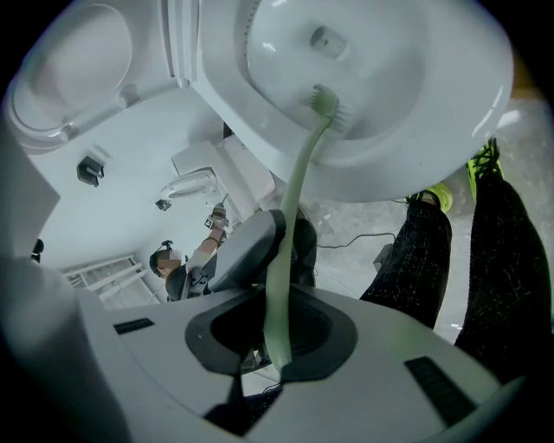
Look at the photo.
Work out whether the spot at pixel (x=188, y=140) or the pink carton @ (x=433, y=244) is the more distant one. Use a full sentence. There isn't a pink carton in this view.
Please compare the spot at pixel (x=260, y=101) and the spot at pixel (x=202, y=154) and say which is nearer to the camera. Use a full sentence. Between the spot at pixel (x=260, y=101) and the spot at pixel (x=202, y=154), the lens is nearest to the spot at pixel (x=260, y=101).
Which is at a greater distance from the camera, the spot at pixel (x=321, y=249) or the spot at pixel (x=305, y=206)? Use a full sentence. Comparing how far the spot at pixel (x=321, y=249) and the spot at pixel (x=305, y=206) are from the camera, the farther is the spot at pixel (x=321, y=249).
